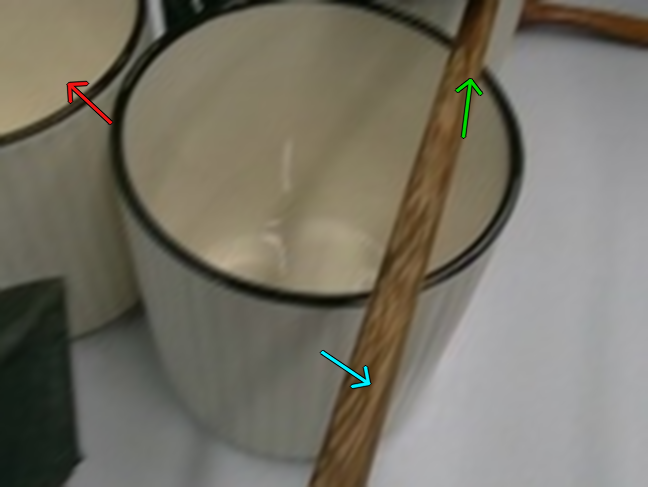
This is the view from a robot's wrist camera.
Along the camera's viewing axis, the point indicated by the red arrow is 0.251 metres out.
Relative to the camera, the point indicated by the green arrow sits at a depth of 0.143 metres.
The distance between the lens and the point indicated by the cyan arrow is 0.109 metres.
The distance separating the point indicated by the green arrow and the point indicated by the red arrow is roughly 0.152 metres.
